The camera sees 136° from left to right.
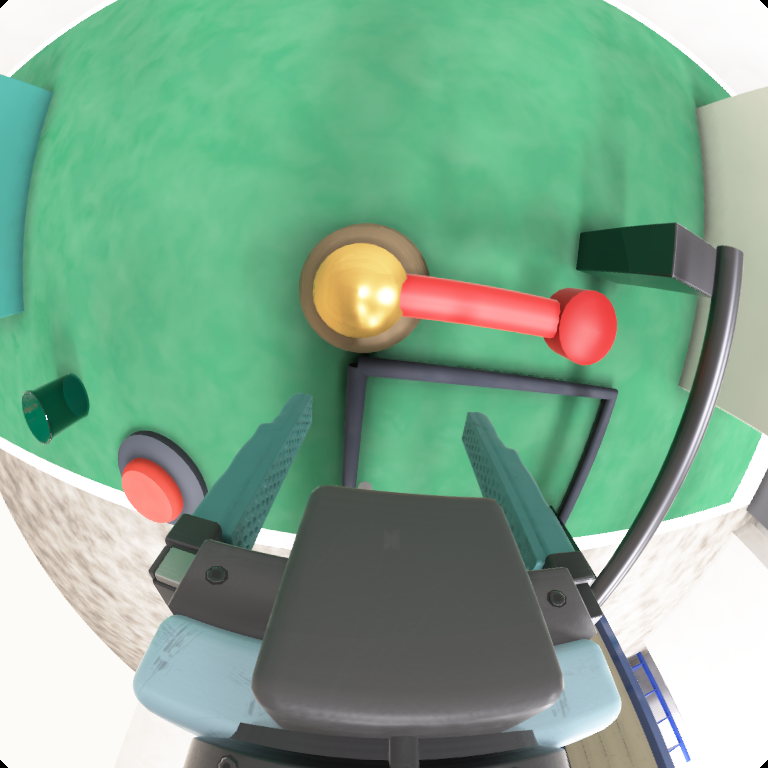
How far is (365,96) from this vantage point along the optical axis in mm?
214

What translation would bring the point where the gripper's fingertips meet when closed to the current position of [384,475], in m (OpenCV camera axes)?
(-0.002, 0.081, 0.171)

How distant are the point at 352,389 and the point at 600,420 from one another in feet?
0.909

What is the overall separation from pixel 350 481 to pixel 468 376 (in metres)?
0.157

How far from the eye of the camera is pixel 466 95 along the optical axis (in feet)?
0.697

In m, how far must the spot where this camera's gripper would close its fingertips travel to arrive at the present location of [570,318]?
0.137

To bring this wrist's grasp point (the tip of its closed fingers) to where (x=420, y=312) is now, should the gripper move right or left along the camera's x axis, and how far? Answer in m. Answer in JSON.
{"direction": "right", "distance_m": 0.020}

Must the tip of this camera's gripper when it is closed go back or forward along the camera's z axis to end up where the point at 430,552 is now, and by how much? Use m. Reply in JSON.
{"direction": "back", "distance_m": 0.131}

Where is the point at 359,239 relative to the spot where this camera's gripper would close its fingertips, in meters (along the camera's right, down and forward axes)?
(-0.019, -0.115, 0.036)

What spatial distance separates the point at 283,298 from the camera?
27.7 cm

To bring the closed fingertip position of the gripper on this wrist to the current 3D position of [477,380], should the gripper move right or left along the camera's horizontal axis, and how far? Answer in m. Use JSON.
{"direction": "right", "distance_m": 0.082}

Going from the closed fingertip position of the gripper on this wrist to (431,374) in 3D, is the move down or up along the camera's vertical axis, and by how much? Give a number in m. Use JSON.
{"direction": "up", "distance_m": 0.026}

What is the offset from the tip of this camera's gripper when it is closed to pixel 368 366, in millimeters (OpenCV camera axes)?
(-16, -33, 113)

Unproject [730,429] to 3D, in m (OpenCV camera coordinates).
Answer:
(0.629, 0.083, 0.341)

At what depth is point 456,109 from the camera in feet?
0.717

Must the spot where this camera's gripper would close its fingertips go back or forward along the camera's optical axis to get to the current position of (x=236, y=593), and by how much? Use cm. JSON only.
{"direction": "back", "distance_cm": 12.2}

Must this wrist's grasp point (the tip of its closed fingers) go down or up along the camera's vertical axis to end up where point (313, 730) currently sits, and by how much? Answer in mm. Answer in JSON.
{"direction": "down", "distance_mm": 20}

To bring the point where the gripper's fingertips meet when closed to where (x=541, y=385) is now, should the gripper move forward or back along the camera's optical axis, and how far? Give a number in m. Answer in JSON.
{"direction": "forward", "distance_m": 0.121}

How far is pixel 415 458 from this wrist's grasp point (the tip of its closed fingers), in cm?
17.8
